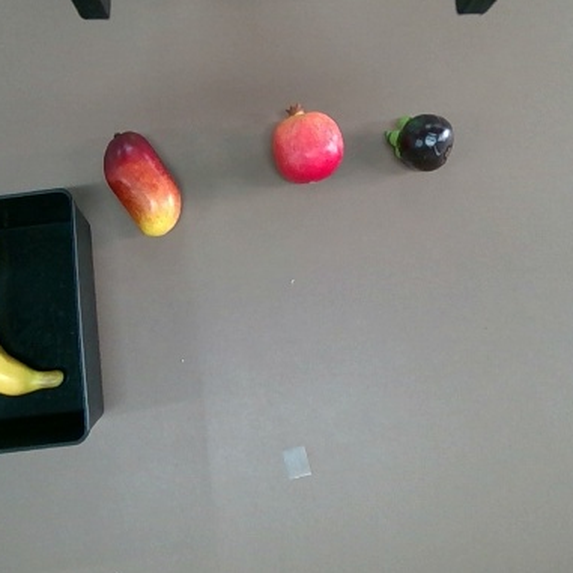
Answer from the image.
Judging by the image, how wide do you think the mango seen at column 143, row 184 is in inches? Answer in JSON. {"answer_in": 2.4}
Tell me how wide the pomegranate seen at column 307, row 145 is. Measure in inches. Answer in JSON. {"answer_in": 3.0}
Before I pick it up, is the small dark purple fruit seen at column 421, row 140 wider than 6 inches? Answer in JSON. {"answer": false}
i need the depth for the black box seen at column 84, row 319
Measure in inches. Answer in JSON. {"answer_in": 22.8}
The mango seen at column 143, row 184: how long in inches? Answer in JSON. {"answer_in": 4.5}
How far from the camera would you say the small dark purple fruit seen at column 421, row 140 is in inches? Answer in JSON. {"answer_in": 24.5}
